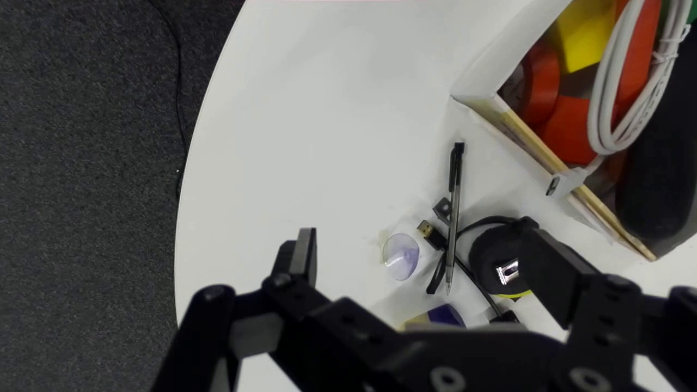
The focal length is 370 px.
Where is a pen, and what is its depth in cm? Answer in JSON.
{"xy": [458, 150], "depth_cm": 33.8}
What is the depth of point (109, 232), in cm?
117.9
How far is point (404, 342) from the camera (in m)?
0.082
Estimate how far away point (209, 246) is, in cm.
37.8
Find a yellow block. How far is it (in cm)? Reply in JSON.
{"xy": [579, 31], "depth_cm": 27.0}
